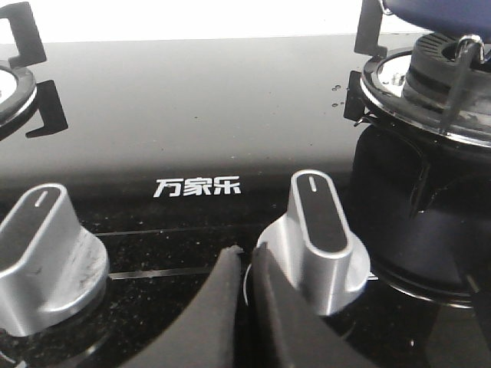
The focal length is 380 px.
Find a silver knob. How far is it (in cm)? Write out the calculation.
Position in the image: (54, 262)
Opposite edges: (54, 184), (54, 324)
Size in the image = 324 - 184 = 140 px
Physical size ≈ 4.9 cm
Distance from the camera = focal length · physical size / size in the image = 380 · 4.9 / 140 = 13.3 cm
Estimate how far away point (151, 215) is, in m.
0.19
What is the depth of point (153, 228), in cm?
18.0
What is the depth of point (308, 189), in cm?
14.4
